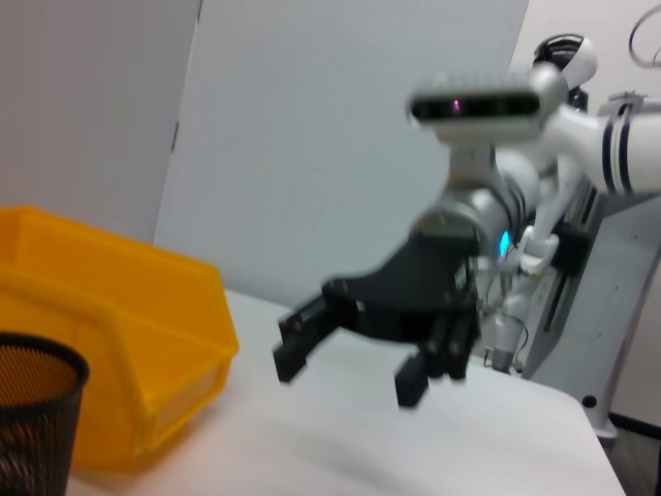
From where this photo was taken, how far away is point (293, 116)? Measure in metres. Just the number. 0.827
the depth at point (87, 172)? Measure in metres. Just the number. 0.680
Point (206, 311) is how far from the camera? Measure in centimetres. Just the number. 50.3
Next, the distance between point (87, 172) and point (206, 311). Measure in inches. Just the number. 10.8
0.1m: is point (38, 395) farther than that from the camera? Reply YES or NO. YES
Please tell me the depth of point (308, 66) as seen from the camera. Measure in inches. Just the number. 32.0
